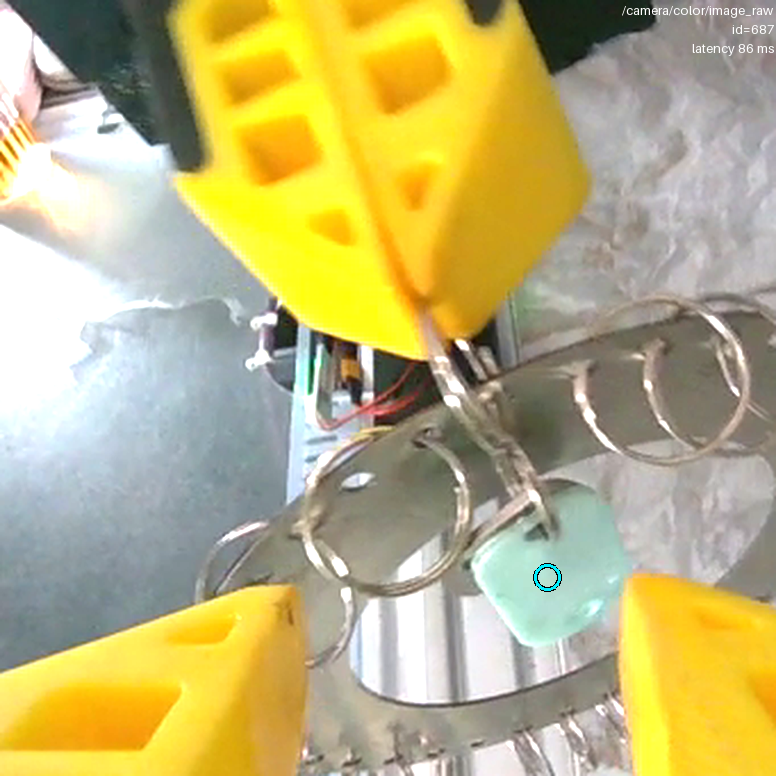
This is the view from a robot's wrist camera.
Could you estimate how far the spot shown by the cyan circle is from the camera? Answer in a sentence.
The estimated depth of the spot shown by the cyan circle from the camera is 4.9 in.
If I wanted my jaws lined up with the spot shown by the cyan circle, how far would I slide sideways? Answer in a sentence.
The lateral move that lines the hand up with the spot shown by the cyan circle is 0.5 in to the right.
